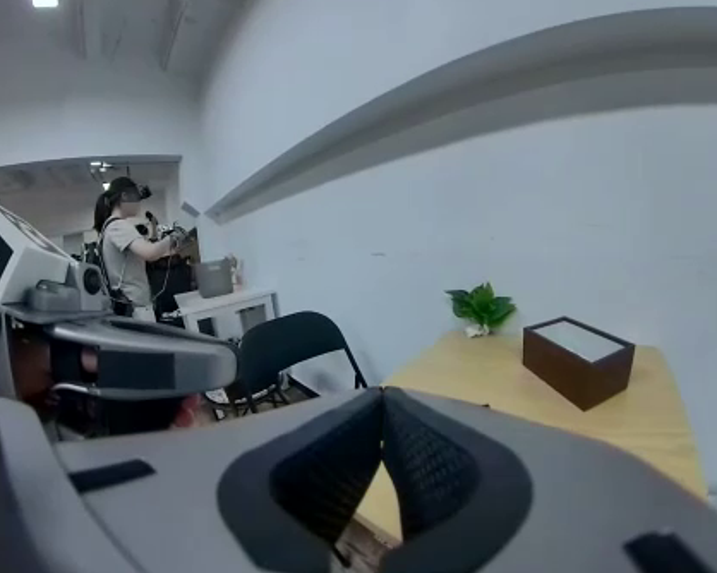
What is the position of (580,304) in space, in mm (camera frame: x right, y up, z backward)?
(576, -60, -541)

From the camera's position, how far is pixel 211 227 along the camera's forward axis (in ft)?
9.100

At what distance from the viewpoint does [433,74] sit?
547mm

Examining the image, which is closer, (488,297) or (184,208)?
(488,297)

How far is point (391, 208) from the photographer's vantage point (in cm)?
93.9

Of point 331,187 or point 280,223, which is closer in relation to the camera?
point 331,187

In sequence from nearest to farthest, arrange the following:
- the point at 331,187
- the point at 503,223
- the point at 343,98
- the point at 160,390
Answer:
the point at 160,390, the point at 503,223, the point at 343,98, the point at 331,187

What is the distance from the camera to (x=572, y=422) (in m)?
0.337

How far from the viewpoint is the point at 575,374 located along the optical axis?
1.210ft

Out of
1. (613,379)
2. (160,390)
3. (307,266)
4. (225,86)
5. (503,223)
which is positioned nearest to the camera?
(160,390)

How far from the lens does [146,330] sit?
0.423 feet

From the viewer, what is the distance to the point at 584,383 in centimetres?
34.8

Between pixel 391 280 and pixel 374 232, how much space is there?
20.7 cm

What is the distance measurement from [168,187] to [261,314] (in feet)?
11.054

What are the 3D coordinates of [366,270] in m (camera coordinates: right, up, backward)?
(0.033, 0.070, -1.113)

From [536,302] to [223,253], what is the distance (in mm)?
2936

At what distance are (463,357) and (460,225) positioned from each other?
399mm

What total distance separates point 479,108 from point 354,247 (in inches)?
28.95

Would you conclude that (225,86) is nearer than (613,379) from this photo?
No

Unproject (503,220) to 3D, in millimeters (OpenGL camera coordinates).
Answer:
(409, 183, -650)

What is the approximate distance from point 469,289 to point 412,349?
365 mm

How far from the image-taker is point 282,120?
1104 mm

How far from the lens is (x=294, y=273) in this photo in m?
1.585
